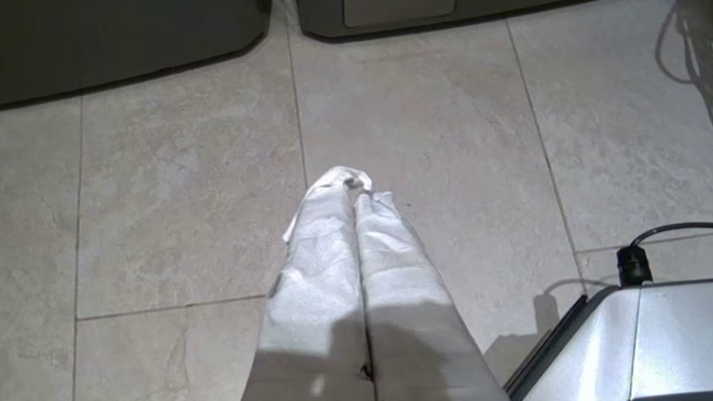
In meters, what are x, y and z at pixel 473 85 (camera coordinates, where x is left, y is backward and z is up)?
(-0.172, -0.958, 0.173)

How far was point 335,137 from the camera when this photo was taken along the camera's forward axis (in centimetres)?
92.8

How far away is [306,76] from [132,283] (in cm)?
41.7

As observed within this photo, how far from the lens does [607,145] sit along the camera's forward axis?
90.9 centimetres

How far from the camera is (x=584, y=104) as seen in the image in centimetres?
93.8

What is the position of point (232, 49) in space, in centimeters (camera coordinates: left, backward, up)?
(20.1, -97.0, 23.9)

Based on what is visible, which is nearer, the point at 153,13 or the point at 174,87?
the point at 153,13

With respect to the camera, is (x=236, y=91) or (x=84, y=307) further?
(x=236, y=91)

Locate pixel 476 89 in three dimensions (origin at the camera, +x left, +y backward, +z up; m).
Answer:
(-0.177, -0.956, 0.167)

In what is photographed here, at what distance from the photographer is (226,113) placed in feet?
3.115

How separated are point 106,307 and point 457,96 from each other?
0.605m

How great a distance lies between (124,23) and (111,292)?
384 mm

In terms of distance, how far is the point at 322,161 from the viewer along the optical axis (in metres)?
0.906

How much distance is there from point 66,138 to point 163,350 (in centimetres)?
38.7

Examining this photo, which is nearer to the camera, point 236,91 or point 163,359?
point 163,359

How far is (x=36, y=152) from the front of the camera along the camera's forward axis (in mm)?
929

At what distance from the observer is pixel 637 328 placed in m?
0.544

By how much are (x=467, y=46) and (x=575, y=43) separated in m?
0.162

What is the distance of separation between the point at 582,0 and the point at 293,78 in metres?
0.472

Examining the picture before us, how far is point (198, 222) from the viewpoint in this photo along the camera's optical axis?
0.879m

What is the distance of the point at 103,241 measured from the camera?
2.855 feet
